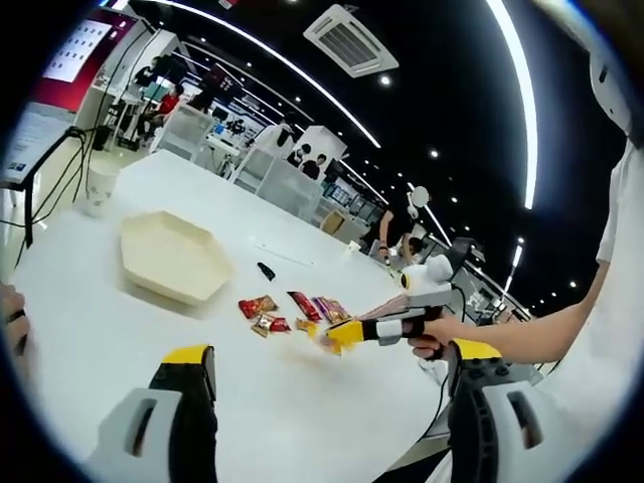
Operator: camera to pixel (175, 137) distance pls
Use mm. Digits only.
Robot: 1368
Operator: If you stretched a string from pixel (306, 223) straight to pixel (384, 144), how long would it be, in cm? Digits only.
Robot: 376.6
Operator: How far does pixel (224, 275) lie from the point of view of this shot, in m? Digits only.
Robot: 0.332
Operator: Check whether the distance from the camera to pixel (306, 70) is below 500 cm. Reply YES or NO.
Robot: YES
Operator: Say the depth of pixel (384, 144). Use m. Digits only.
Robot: 4.109
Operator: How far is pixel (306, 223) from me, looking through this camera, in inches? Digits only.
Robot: 50.8
